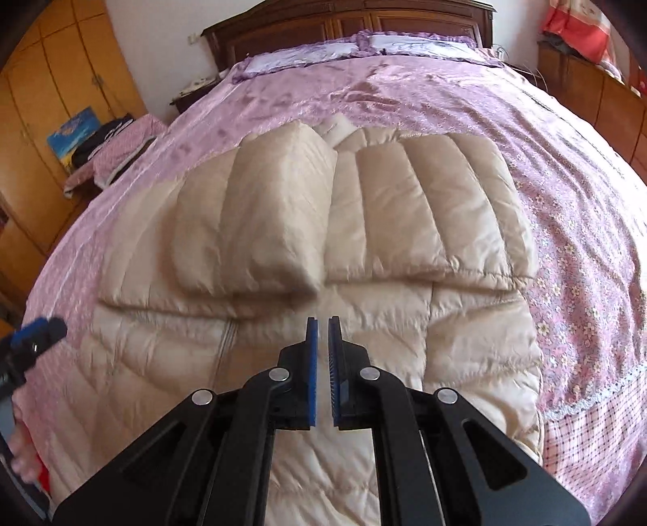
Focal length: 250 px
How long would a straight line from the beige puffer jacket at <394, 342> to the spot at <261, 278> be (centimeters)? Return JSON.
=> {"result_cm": 8.5}
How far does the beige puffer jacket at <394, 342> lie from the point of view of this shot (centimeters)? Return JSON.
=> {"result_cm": 13.3}
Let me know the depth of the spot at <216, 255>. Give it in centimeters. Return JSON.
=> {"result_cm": 15.2}
